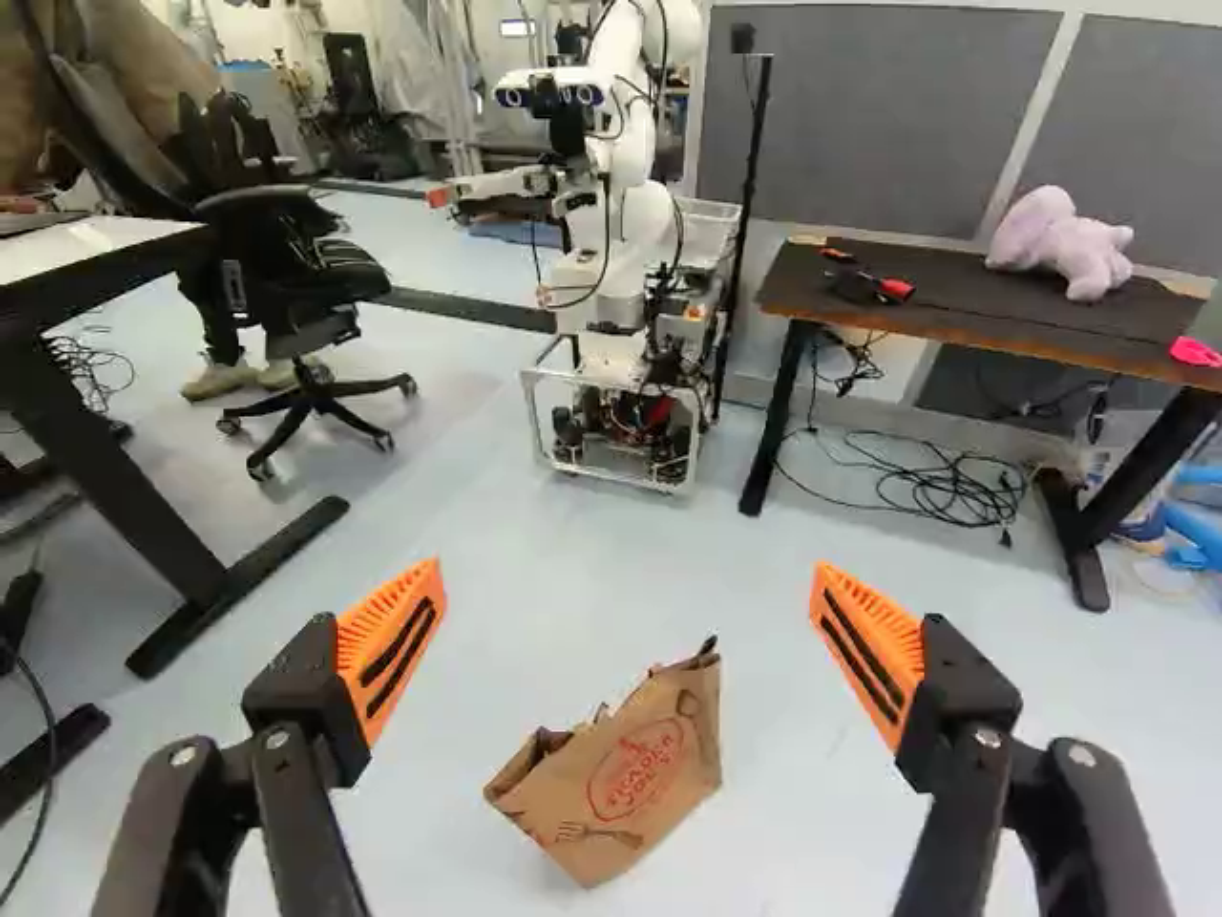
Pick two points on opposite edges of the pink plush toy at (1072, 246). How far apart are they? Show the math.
True size ≈ 29.8 cm
Edge pixels: (1001, 218), (1130, 269)
Apparent size = √((1130 − 1001)² + (269 − 218)²) = 139 px
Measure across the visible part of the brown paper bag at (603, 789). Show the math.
True size ≈ 32.5 cm
Edge pixels: (526, 834), (718, 723)
Apparent size = √((718 − 526)² + (834 − 723)²) = 222 px
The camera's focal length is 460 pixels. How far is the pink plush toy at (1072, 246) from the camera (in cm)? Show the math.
Depth = focal length × true size ÷ apparent size = 460 × 29.8 ÷ 139 = 98.6 cm
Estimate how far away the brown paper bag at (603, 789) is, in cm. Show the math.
Depth = focal length × true size ÷ apparent size = 460 × 32.5 ÷ 222 = 67.3 cm
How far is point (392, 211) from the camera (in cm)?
426.4
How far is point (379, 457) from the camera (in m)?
1.558
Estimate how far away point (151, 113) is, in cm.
102.8
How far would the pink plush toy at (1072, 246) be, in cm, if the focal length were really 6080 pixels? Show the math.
Depth = focal length × true size ÷ apparent size = 6080 × 29.8 ÷ 139 = 1303.5 cm
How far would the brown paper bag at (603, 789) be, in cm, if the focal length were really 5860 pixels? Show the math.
Depth = focal length × true size ÷ apparent size = 5860 × 32.5 ÷ 222 = 857.9 cm
